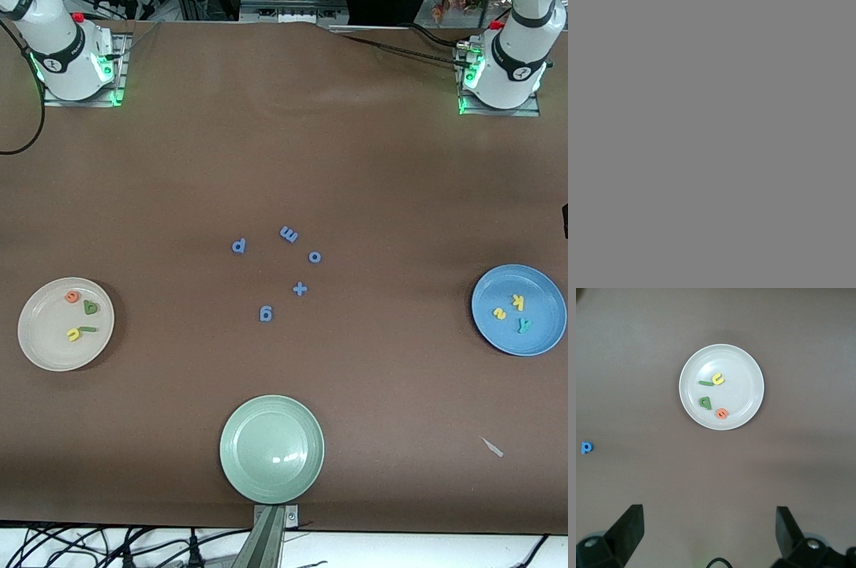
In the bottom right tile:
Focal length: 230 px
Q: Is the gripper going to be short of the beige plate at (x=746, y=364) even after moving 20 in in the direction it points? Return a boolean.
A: False
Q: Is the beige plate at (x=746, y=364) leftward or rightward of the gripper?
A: Right
